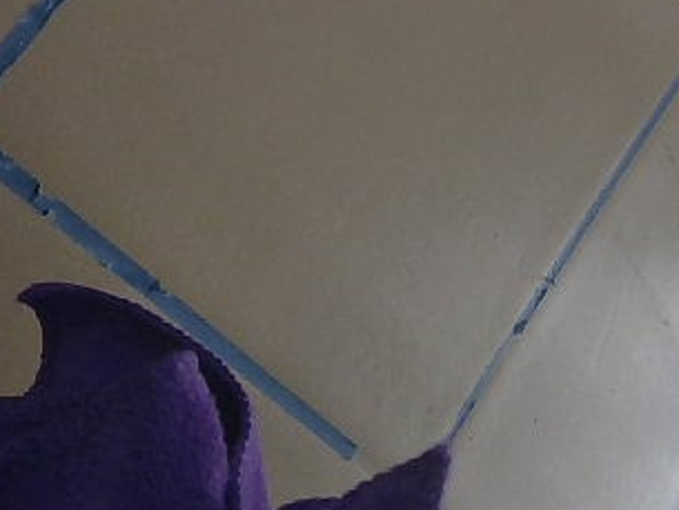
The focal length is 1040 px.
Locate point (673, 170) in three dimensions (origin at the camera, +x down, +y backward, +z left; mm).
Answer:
(-65, -785, -256)

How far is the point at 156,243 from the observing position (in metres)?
0.485

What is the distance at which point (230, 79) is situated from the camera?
485 mm

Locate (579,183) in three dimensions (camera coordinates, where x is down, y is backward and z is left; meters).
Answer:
(-0.049, -0.704, -0.165)

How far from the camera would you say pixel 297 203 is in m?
0.536

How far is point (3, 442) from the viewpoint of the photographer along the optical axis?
0.233 metres

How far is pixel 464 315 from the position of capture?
658 mm

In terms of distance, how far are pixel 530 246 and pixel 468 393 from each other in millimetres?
105

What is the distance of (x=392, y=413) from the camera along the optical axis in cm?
63.8

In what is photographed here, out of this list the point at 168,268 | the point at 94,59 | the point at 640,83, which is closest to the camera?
the point at 94,59

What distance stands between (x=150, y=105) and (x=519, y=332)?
0.343 meters

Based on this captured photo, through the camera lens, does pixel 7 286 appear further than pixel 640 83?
No

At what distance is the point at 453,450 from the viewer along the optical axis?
0.691 m

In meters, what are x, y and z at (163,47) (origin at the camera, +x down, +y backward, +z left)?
(-0.092, -0.457, 0.078)

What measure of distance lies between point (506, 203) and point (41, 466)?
18.77 inches

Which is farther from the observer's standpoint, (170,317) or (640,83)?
(640,83)

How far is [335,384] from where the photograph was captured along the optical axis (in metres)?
0.596

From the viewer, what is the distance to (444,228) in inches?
24.40

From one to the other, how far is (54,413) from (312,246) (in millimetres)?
322

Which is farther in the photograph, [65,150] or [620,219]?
[620,219]

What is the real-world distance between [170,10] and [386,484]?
304 mm

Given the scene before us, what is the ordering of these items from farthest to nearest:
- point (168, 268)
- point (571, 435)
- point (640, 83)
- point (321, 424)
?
point (571, 435) > point (640, 83) > point (321, 424) > point (168, 268)

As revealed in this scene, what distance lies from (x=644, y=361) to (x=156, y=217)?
50.0cm
